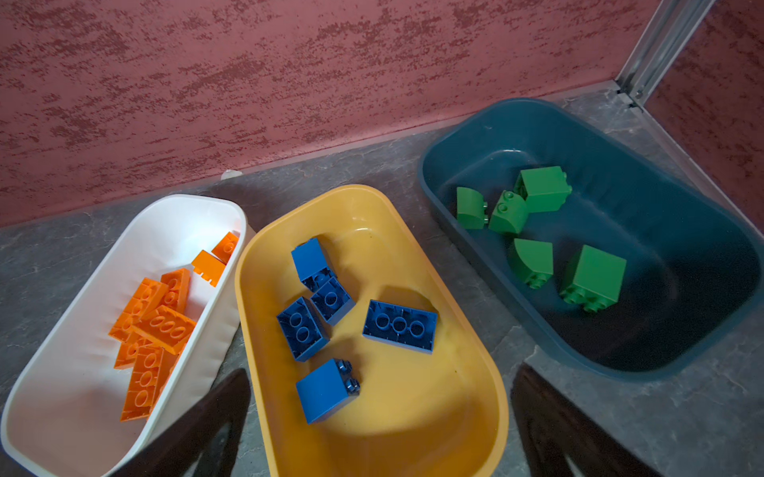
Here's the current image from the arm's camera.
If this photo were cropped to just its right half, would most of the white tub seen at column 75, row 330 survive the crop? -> no
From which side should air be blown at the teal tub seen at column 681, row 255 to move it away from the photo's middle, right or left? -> left
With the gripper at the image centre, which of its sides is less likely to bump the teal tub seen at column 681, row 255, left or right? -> left
